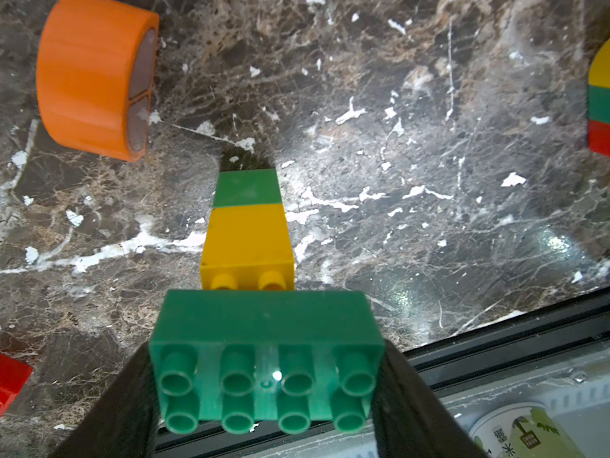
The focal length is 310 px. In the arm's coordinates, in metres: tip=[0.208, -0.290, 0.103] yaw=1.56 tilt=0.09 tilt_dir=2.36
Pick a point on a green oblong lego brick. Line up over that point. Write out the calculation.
Green oblong lego brick: at (267, 360)
Where the gripper would land: (263, 358)
Gap right in the image ≈ 0.001 m
Gap up in the image ≈ 0.013 m
Image right, in the arm's axes = (cos(yaw), sin(yaw)) = (cos(1.56), sin(1.56)) = (0.011, 1.000)
Image up, in the arm's axes = (-sin(yaw), cos(yaw)) = (-1.000, 0.011)
Move = gap right × image right + gap up × image up = 0.001 × (0.011, 1.000) + 0.013 × (-1.000, 0.011) = (-0.013, 0.001) m
Goal = tip + move = (0.208, -0.290) + (-0.013, 0.001) = (0.195, -0.289) m
Length of the move = √((-0.013)² + 0.001²) = 0.013 m
Lined up before moving (within 0.02 m)? 0.013 < 0.02, so yes
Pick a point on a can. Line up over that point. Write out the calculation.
Can: at (524, 437)
Where the gripper would land: (263, 358)
Gap right in the image ≈ 0.219 m
Gap up in the image ≈ -0.190 m
Image right, in the arm's axes = (cos(yaw), sin(yaw)) = (cos(1.56), sin(1.56)) = (0.011, 1.000)
Image up, in the arm's axes = (-sin(yaw), cos(yaw)) = (-1.000, 0.011)
Move = gap right × image right + gap up × image up = 0.219 × (0.011, 1.000) + (-0.190) × (-1.000, 0.011) = (0.192, 0.217) m
Goal = tip + move = (0.208, -0.290) + (0.192, 0.217) = (0.400, -0.073) m
Length of the move = √(0.192² + 0.217²) = 0.290 m
Lined up before moving (within 0.02 m)? 0.290 ≥ 0.02, so no
